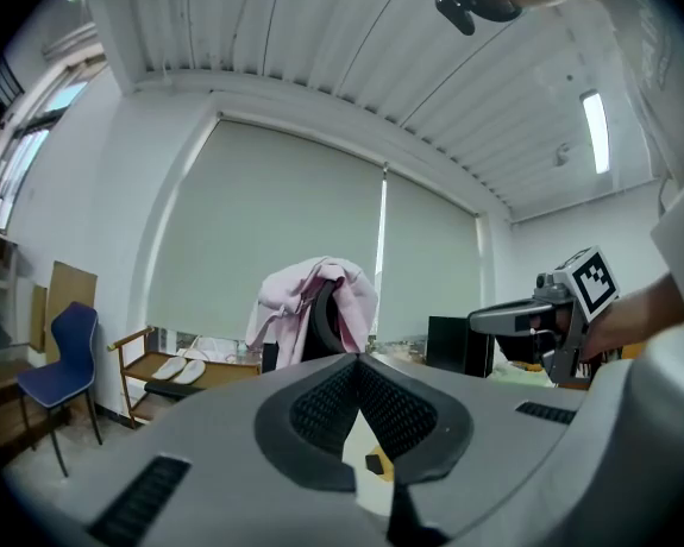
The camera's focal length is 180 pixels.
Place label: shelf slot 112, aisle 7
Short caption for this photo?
Wrist-camera view of a white-walled room
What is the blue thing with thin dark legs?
A chair
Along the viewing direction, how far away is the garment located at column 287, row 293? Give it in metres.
Around 0.41 m
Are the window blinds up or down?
The large window blinds are pulled down.
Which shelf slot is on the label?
Slot 112
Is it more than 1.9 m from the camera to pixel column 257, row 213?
Nope
